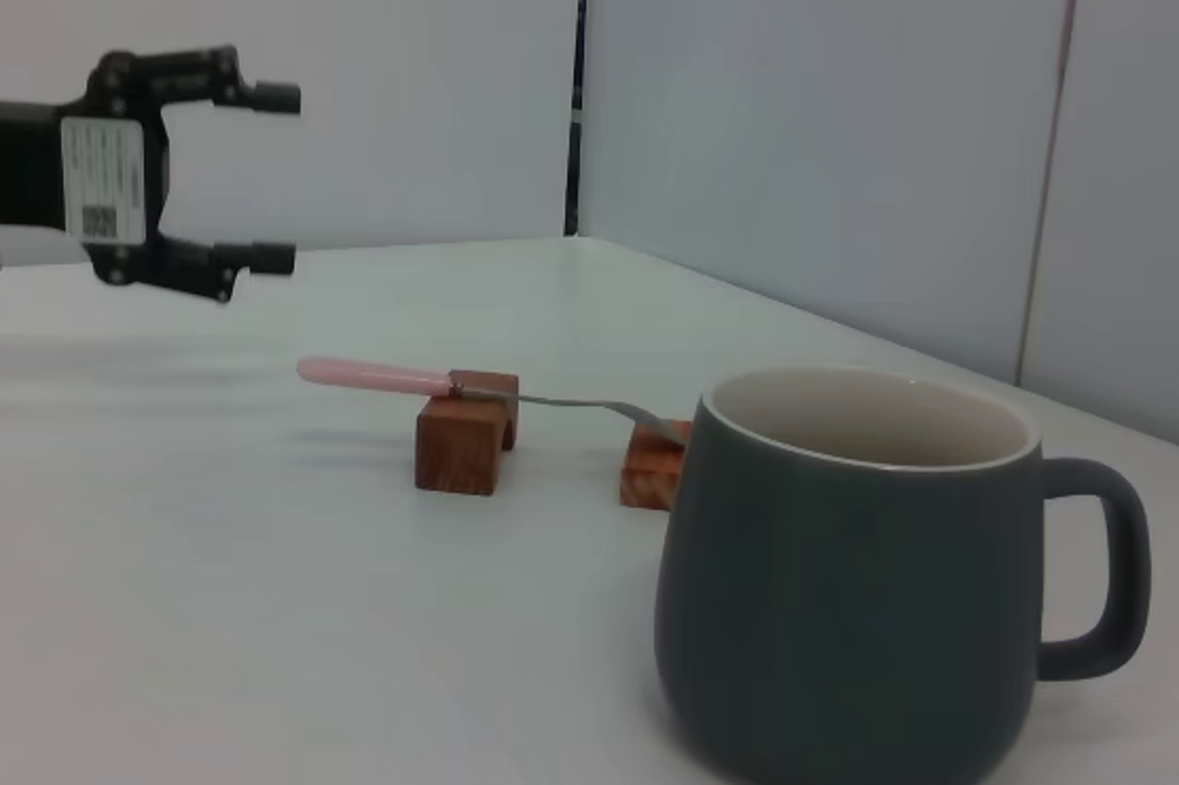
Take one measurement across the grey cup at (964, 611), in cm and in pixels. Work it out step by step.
Physical size ≈ 12.2 cm
Edge pixels: (664, 549), (1137, 648)
Size in the image = √((1137 − 664)² + (648 − 549)²) = 483 px
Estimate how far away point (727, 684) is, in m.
0.30
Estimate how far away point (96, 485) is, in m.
0.46
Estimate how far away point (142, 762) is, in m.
0.30
